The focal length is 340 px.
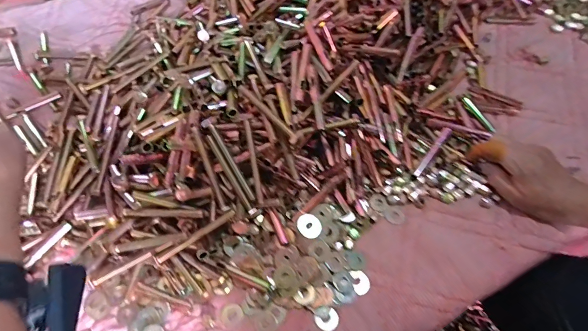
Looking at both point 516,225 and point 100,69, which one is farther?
point 100,69

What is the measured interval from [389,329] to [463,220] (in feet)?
0.528

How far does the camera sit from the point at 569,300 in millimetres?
409

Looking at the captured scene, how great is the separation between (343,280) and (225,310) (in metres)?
0.138

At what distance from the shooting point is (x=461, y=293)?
38.3 cm

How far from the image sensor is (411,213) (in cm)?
42.9

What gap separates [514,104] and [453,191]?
0.184 meters

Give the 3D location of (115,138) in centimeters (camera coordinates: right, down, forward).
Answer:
(-23.4, -3.6, 44.4)

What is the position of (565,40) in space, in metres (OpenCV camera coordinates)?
(0.452, -0.209, 0.564)

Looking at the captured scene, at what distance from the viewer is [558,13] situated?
0.586 meters

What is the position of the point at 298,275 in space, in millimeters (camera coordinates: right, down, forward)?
(5, 125, 384)

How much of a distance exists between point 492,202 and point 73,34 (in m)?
0.724

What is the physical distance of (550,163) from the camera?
40.6cm

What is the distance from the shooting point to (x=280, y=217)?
414mm

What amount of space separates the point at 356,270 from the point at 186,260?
20.0 centimetres

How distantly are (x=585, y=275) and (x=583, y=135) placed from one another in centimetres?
19.4

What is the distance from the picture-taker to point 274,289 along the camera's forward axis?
1.258 feet

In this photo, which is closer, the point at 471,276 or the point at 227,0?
the point at 471,276

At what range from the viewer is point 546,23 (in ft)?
1.910

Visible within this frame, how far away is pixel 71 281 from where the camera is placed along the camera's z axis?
29.7cm

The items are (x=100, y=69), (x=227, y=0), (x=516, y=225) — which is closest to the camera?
(x=516, y=225)

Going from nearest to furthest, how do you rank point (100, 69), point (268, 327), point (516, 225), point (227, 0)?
1. point (268, 327)
2. point (516, 225)
3. point (100, 69)
4. point (227, 0)

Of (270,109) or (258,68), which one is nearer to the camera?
(270,109)
